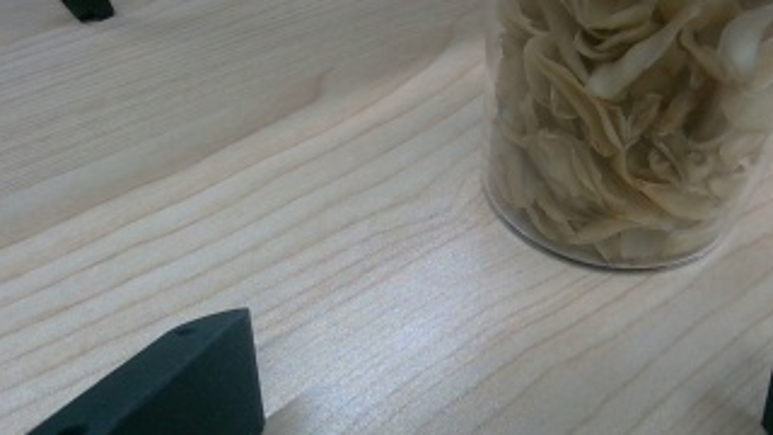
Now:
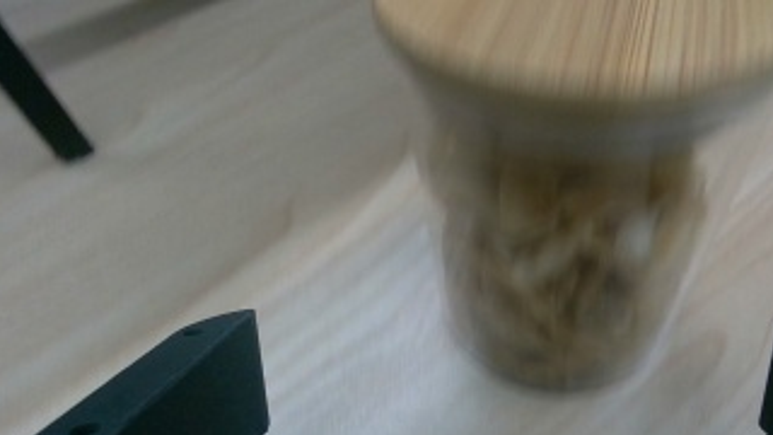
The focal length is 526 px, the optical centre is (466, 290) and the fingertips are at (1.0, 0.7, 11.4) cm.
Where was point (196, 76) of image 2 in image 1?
out of view
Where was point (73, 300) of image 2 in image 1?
[74, 144]
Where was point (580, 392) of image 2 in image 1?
[636, 273]
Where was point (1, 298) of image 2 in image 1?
out of view
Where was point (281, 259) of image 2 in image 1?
[307, 123]
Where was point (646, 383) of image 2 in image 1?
[707, 271]
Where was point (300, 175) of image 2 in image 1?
[336, 52]
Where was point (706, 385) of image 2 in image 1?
out of view
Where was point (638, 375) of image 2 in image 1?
[699, 263]
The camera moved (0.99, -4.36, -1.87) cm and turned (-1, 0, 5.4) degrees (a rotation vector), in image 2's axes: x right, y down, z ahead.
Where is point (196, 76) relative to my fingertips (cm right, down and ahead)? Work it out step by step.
Same point in image 1: out of view, so can't triangulate
Estimated depth ≈ 27.9 cm
Right of the camera ≈ -14.5 cm
Down from the camera ≈ -11.5 cm
Offset = (right, down, depth) - fingertips = (-14.5, -11.5, 27.9) - (1.0, 0.7, 11.4) = (-15.5, -12.2, 16.5) cm
Between the fingers? no
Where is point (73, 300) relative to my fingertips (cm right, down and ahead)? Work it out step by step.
Same point in image 1: (74, 144)
Lens distortion: small
Corrected for the turn = (74, 144) rotated by (1, 0, -5.4) degrees = (60, 172)
Parallax in y = 172 - 300 = -128 px
Pixels from centre = 172 - 290 = -118 px
Depth = (focal length * move down - pixels from centre * move ahead) / parallax = (526 * (-4.36) - (-118) * (-1.87)) / (-128) = (-2293.36 - 220.66) / (-128) = -2514.02 / (-128) = 19.6 cm
Right of the camera ≈ -14.8 cm
Down from the camera ≈ 0.4 cm
Offset = (right, down, depth) - fingertips = (-14.8, 0.4, 19.6) - (1.0, 0.7, 11.4) = (-15.8, -0.3, 8.2) cm
Between the fingers? no
